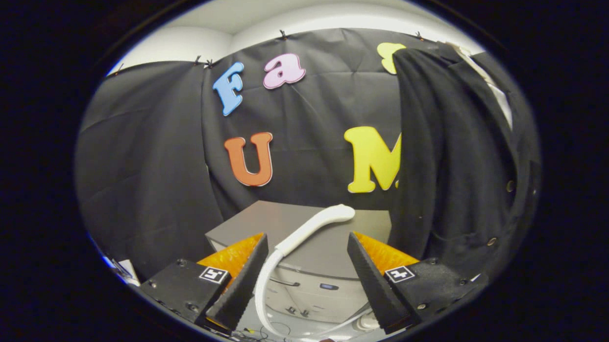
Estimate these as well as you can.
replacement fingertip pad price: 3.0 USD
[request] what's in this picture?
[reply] A fisheye view past two gripper fingers of a curved white wand-like object in front of a grey box, with colorful letters on black curtains behind.
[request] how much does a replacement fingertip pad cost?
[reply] 3.0 USD
[request] need distance pixel <302, 220> to the grey cabinet at pixel <266, 225>
[reply] Approx. 0.104 m
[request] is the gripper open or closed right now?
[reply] The gripper is open.
